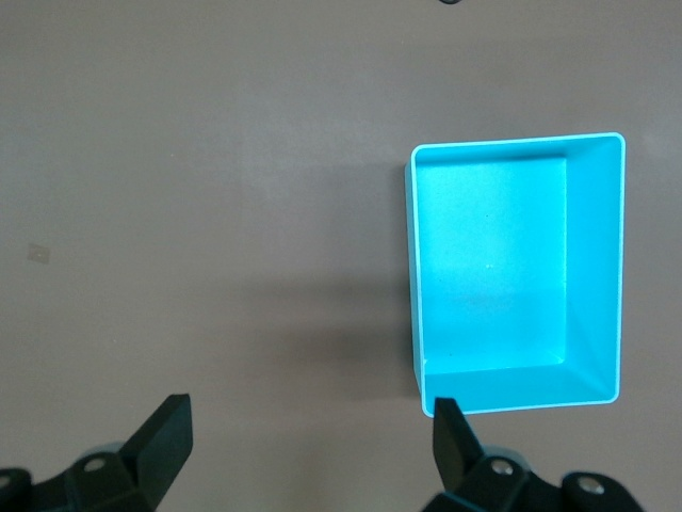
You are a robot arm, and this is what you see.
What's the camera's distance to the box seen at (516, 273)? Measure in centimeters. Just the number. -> 57.4
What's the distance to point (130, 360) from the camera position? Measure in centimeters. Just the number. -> 57.9
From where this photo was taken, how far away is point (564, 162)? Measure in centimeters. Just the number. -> 55.5
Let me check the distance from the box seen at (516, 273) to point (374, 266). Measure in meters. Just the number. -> 0.199
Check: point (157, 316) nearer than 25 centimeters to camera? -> No
